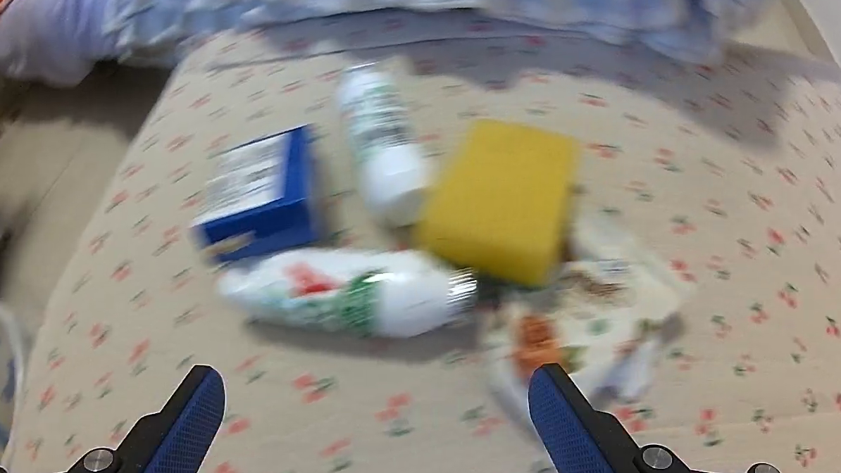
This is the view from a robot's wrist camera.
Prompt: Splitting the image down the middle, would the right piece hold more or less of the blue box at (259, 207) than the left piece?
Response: less

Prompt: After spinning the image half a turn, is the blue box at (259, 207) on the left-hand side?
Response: no

